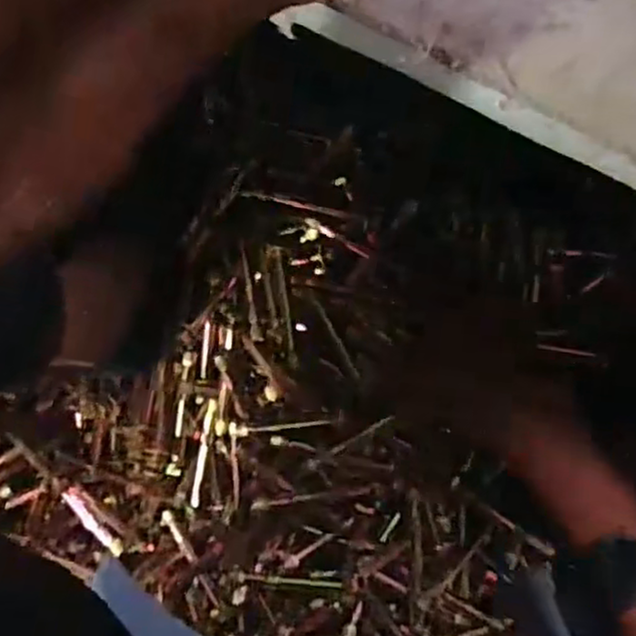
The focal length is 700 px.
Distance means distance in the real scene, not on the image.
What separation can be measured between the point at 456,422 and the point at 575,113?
1.299 feet

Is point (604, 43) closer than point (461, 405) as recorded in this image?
Yes

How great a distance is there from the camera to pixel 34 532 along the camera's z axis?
2.146 feet

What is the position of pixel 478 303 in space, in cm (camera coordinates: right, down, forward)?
(14.1, -1.3, 61.0)

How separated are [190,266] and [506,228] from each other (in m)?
0.285

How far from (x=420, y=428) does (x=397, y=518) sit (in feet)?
0.261

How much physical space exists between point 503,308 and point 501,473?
0.145 metres

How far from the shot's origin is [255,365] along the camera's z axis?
2.007ft

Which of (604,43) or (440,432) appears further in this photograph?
(440,432)

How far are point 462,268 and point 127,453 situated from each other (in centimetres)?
34.5

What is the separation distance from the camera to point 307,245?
61.3 centimetres

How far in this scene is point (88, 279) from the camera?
64.5 cm

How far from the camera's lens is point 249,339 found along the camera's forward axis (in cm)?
61.1

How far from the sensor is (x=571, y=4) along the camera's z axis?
24.3cm

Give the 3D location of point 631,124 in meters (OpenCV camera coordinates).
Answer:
(0.116, -0.072, 0.251)

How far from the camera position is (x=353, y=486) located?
60.7 centimetres

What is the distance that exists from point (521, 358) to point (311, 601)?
28.3 cm

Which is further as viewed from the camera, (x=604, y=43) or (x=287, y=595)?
(x=287, y=595)

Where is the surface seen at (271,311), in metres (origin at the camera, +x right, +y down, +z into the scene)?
(-0.040, -0.007, 0.609)

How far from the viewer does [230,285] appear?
2.057 feet

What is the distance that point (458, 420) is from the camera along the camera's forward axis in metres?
0.613
